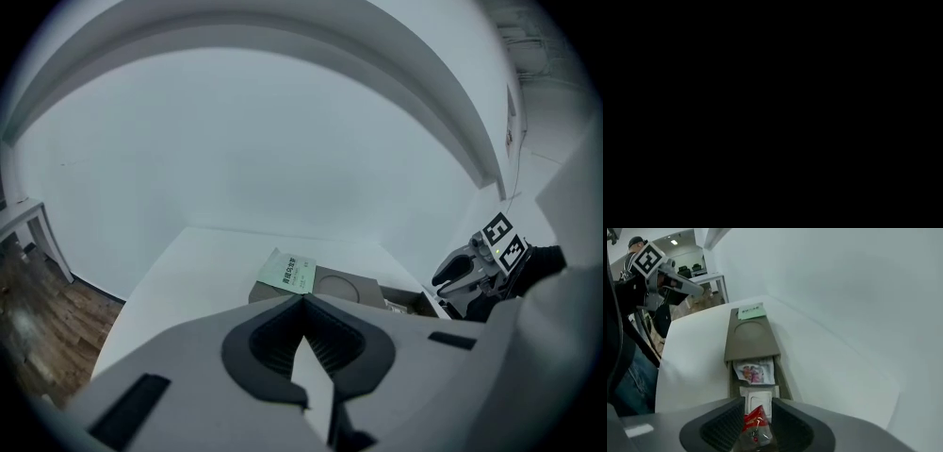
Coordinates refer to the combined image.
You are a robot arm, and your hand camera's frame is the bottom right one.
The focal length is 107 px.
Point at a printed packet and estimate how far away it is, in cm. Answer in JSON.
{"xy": [755, 372], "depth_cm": 23.2}
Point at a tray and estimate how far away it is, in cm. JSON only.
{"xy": [750, 335], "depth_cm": 26.3}
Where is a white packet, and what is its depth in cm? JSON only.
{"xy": [755, 398], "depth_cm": 19.7}
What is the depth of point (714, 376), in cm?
26.2
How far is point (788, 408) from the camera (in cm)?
8.3
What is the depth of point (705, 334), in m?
0.39
